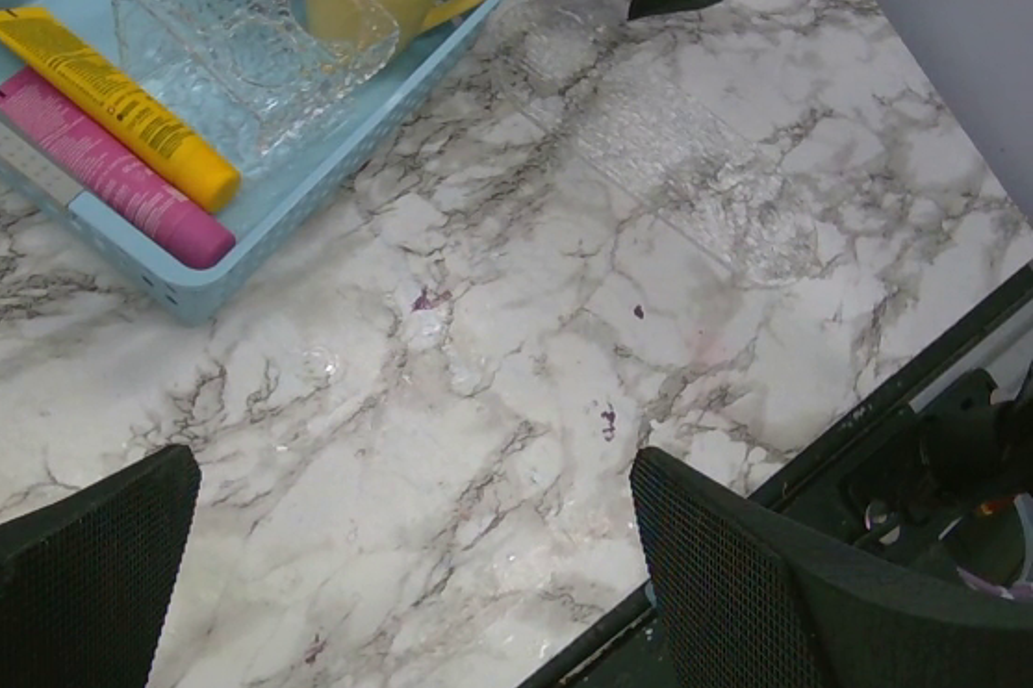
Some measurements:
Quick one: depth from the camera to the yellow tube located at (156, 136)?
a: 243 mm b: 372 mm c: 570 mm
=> b
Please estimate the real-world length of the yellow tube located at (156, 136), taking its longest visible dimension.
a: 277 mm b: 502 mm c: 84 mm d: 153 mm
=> d
